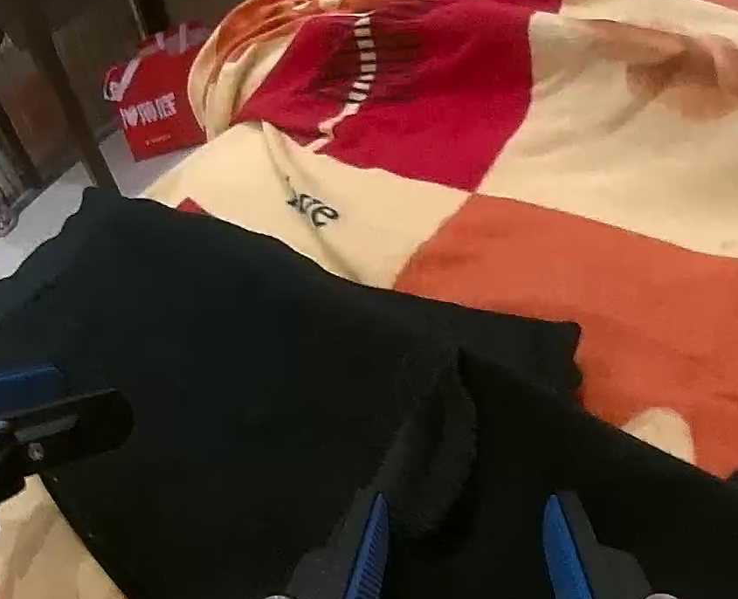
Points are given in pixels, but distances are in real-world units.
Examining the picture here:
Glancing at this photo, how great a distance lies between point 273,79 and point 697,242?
0.34m

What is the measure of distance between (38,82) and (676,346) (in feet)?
7.48

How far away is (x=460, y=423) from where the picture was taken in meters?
0.14

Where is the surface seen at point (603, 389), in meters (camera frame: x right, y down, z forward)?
(0.082, 0.031, 0.175)

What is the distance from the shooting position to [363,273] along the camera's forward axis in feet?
0.78

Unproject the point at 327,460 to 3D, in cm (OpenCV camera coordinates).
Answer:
(-1.3, 4.7, 15.4)

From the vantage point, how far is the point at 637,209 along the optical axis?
0.24 metres

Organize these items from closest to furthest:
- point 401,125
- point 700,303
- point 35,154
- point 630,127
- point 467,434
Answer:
point 467,434, point 700,303, point 630,127, point 401,125, point 35,154

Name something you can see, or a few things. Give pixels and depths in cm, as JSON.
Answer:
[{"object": "pants", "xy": [244, 362], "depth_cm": 19.1}, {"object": "ridge", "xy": [444, 450], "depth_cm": 13.5}]

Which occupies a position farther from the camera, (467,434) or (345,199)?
(345,199)

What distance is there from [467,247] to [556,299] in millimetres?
50

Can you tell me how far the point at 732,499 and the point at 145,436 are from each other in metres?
0.19

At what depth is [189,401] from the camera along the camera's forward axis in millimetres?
187

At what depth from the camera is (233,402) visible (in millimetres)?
181

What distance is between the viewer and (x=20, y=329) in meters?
0.24

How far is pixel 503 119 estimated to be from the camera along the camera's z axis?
0.30 m

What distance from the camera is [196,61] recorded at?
55.1 cm

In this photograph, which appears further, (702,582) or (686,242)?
(686,242)
